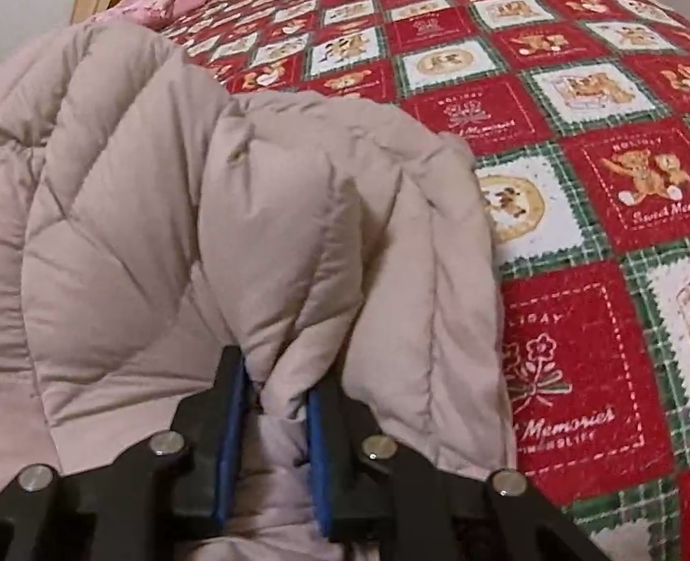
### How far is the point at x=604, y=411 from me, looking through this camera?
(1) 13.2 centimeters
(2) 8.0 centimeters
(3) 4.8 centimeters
(1) 13.2 centimeters

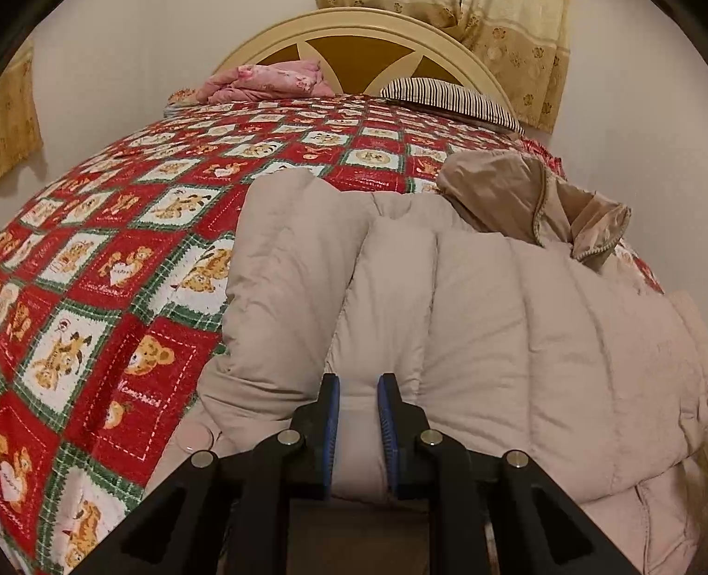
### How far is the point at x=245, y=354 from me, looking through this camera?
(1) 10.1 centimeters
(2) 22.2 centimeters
(1) 10.1 centimeters

